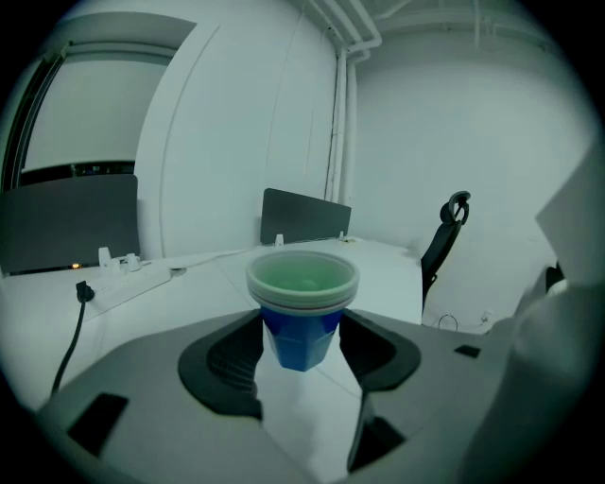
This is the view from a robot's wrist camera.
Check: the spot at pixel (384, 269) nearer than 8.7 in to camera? No.
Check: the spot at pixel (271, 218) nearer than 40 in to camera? Yes.
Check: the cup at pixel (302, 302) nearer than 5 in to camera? Yes.
